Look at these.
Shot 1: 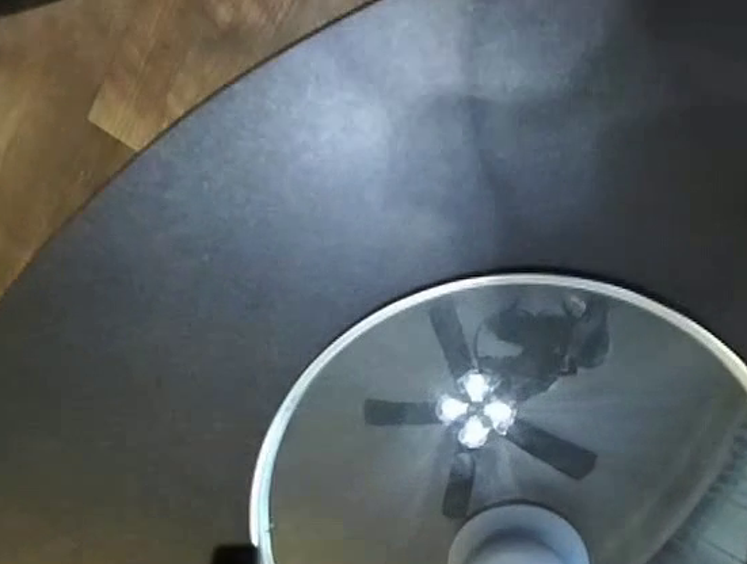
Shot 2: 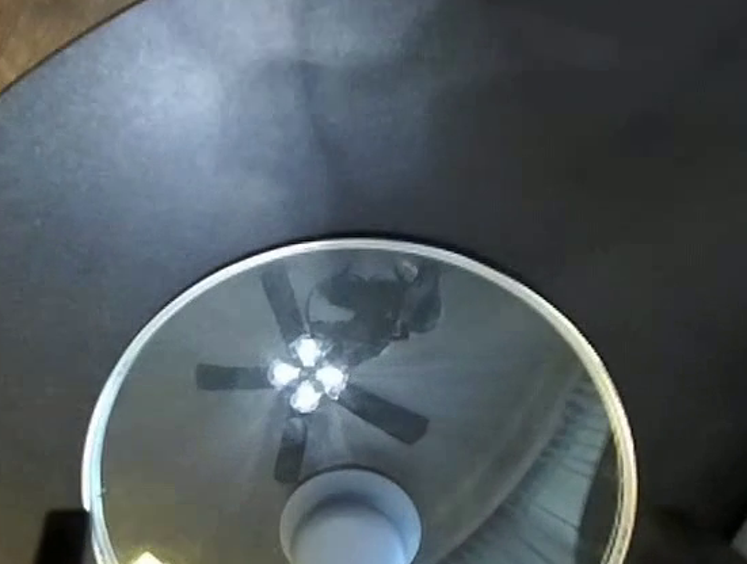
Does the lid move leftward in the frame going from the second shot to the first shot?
no
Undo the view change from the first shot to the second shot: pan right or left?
left
